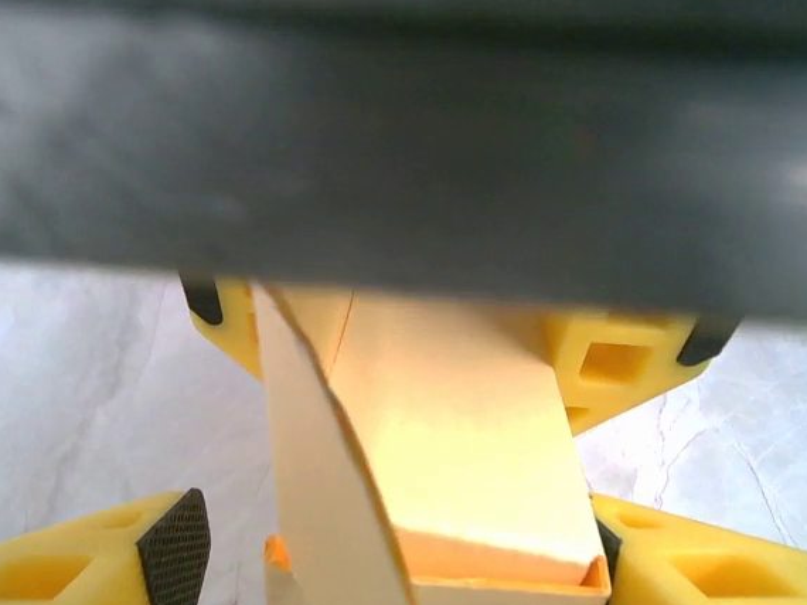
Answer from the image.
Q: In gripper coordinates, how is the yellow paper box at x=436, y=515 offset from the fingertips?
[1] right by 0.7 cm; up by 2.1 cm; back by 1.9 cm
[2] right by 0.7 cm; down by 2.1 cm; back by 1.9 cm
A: 1
